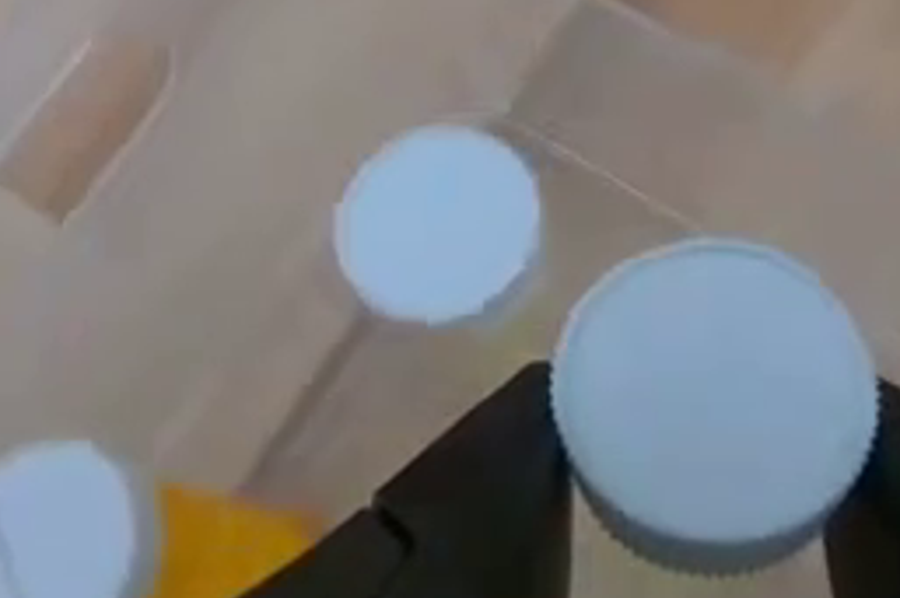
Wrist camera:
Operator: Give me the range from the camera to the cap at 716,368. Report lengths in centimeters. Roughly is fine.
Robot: 9
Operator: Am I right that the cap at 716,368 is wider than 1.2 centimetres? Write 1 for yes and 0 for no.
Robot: 1
